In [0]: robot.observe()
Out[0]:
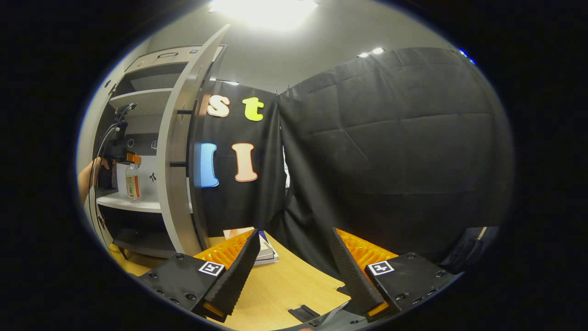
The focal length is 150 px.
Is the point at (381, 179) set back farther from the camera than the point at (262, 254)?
yes
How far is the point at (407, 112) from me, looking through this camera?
50.8 centimetres
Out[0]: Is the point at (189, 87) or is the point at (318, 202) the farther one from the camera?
the point at (318, 202)
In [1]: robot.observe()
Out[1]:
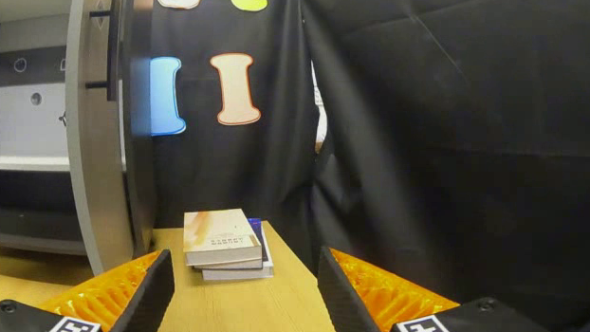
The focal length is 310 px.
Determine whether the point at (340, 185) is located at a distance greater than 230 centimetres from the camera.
no
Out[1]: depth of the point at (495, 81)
55.9 centimetres
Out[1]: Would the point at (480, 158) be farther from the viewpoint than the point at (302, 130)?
no
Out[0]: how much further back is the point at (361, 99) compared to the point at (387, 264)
63.5 centimetres
